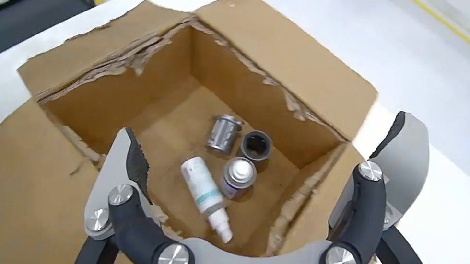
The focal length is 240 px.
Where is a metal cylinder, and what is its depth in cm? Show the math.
Position in the image: (223, 133)
Edges: (217, 151), (231, 116)
Span in pixels = √((231 - 217)² + (151 - 116)²) = 38 px
Physical span ≈ 6.2 cm
Distance = focal length · physical span / span in pixels = 240 · 6.2 / 38 = 39.2 cm
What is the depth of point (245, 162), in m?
0.34
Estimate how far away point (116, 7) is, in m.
0.53
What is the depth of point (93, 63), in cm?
28.3
